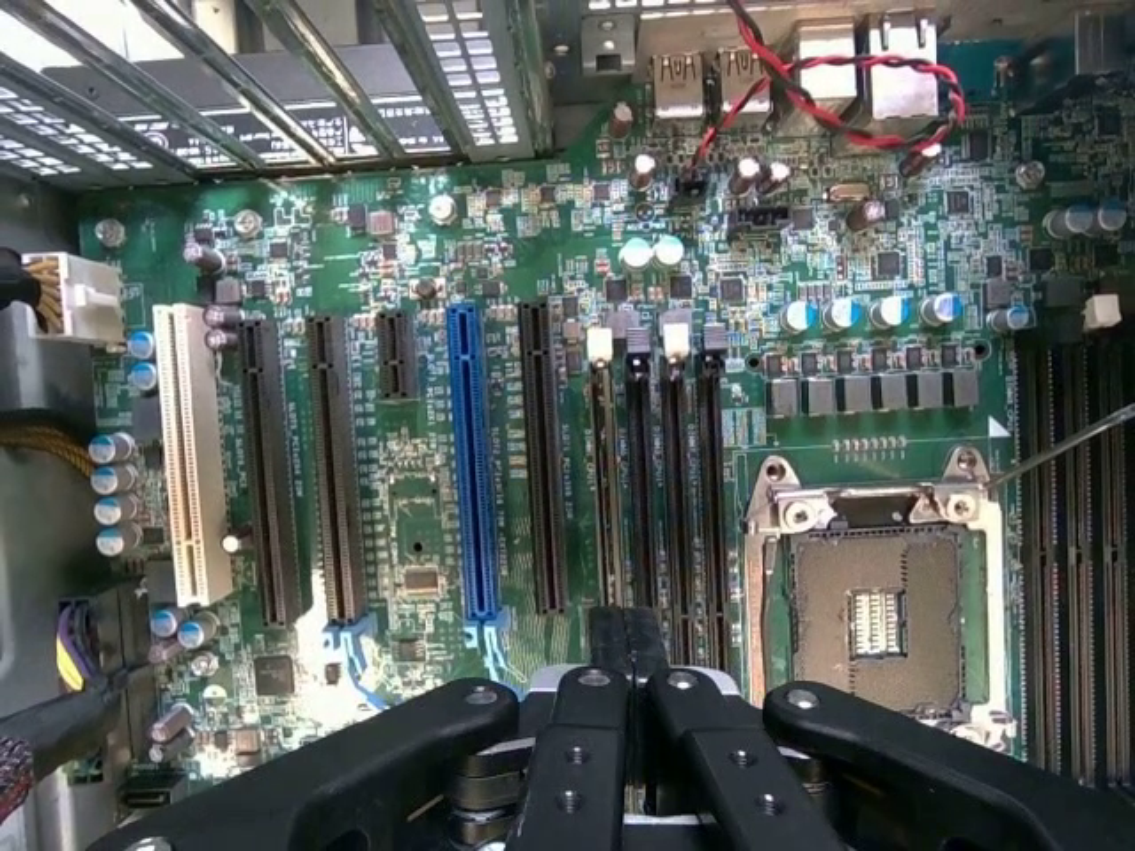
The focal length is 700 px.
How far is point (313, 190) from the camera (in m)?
0.207
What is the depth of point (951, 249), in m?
0.202
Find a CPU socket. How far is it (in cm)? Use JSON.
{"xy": [880, 603], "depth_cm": 20.6}
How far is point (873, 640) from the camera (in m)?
0.207
